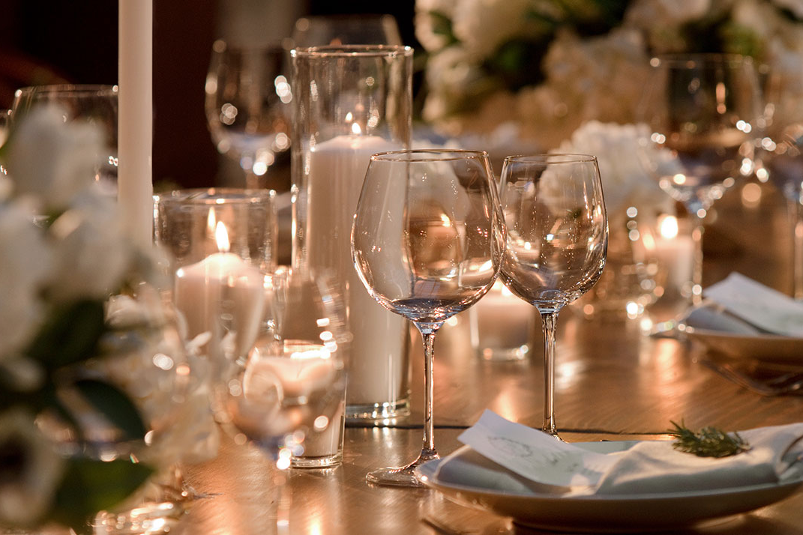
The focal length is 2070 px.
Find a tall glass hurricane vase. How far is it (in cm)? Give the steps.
Pixel: (332, 187)
Opposite edges: (340, 47), (368, 416)
Size in pixels = √((368 - 340)² + (416 - 47)²) = 370 px
Physical size ≈ 26.5 cm
Depth = focal length × physical size / size in pixels = 2070 × 26.5 / 370 = 148.3 cm
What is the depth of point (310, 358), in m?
1.217
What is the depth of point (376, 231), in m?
1.320
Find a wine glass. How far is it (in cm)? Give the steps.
Pixel: (426, 252)
Opposite edges: (411, 484), (434, 150)
Size in pixels = √((434 - 411)² + (484 - 150)²) = 335 px
Physical size ≈ 21.3 cm
Depth = focal length × physical size / size in pixels = 2070 × 21.3 / 335 = 131.6 cm
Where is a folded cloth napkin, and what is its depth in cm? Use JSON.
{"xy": [615, 469], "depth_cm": 124.4}
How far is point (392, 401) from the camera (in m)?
1.492
